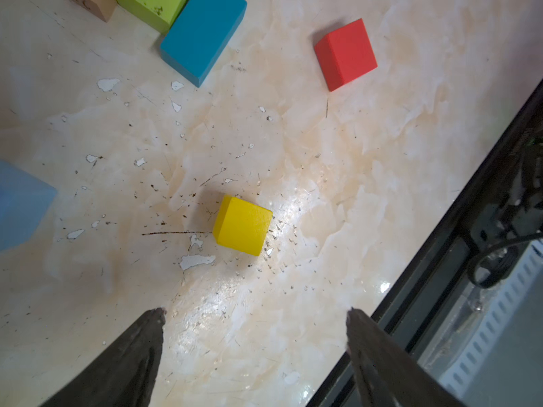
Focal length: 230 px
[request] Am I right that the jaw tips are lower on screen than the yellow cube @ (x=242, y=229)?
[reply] Yes.
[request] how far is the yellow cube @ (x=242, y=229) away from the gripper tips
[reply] The gap is 4.2 centimetres.
